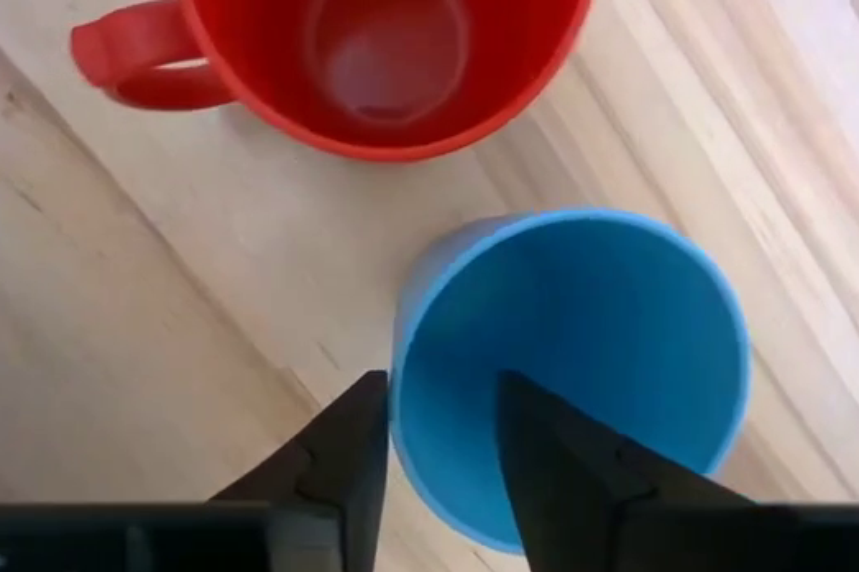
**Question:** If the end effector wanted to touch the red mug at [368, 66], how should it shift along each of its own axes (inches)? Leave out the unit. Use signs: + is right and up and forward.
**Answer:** [-0.9, +2.6, +4.6]

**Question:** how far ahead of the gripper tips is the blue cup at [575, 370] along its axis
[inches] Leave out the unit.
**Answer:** 2.1

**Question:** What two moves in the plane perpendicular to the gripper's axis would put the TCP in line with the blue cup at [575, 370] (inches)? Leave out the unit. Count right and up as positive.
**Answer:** [+1.8, -1.0]

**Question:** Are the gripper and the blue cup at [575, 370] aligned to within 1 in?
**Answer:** No.

